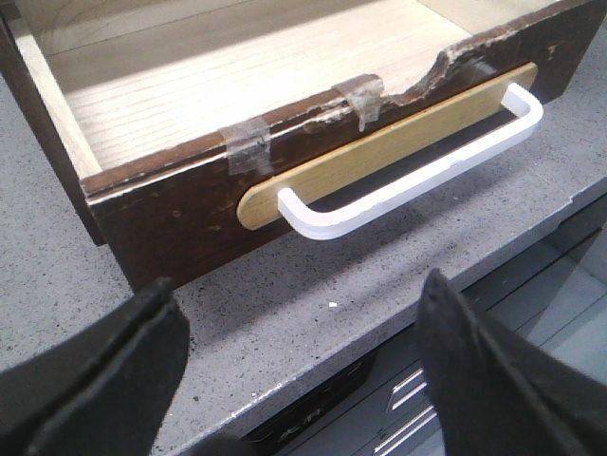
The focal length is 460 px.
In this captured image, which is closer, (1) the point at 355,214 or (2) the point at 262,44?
(1) the point at 355,214

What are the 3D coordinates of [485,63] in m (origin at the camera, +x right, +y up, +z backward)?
(0.095, 0.076, -0.247)

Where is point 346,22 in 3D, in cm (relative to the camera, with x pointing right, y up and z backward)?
(3.5, 15.2, -38.6)

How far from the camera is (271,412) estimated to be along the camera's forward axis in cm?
32.7

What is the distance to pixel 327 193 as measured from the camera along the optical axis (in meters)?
0.236

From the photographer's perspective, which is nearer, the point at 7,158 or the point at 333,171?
the point at 333,171

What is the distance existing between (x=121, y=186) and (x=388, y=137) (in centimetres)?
13.0

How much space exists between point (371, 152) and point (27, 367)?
187 millimetres

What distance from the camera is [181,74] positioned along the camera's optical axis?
338mm

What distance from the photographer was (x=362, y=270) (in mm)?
368

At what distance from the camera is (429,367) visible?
4.22 inches

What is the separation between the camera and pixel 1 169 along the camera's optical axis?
458 mm

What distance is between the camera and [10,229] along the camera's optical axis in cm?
40.5

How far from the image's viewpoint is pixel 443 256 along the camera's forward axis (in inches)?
14.73

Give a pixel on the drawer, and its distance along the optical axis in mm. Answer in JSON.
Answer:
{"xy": [181, 210], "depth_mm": 195}

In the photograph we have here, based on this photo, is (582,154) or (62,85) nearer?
(62,85)

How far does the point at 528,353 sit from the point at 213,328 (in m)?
0.285

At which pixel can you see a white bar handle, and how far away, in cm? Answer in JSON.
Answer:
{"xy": [420, 181], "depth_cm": 22.6}

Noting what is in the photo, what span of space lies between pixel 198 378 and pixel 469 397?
25.8cm
